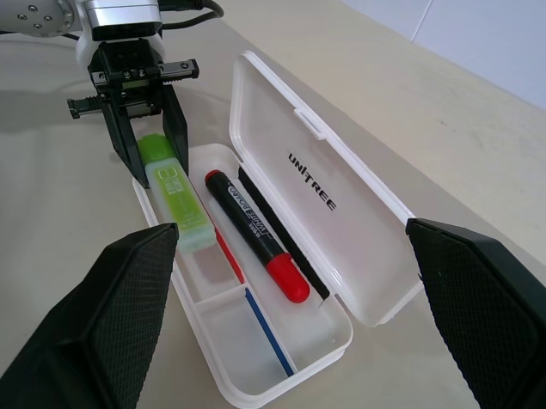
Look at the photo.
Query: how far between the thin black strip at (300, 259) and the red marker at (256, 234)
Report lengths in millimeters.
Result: Best guess: 37 millimeters.
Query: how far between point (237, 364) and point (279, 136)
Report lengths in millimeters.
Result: Best guess: 155 millimeters.
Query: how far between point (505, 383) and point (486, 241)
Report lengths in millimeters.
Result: Best guess: 28 millimeters.
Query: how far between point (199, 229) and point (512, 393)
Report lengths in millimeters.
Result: Best guess: 191 millimeters.
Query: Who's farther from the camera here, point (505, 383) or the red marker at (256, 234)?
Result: That's the red marker at (256, 234).
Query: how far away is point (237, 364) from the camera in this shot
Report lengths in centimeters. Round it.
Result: Depth: 20 centimeters.
